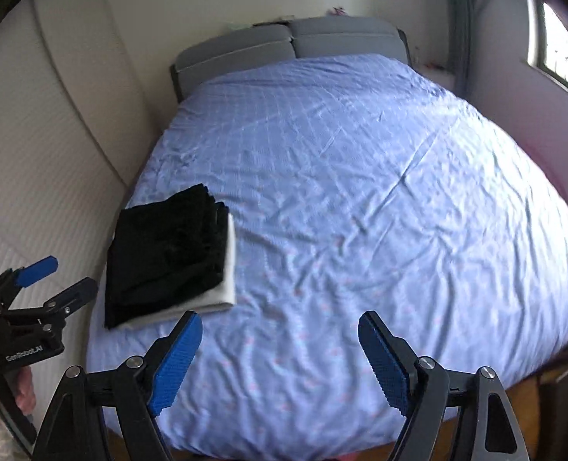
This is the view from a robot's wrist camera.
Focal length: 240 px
I'd like to know the distance between pixel (291, 58) and pixel (386, 83). Answer in m. Digits only.
0.72
I'd like to know the distance between pixel (266, 278) and pixel (295, 420). Answer in m. Digits only.
0.28
I'd like to know the distance between pixel (314, 410) and pixel (230, 160). Answer in m. Digits only.
0.71
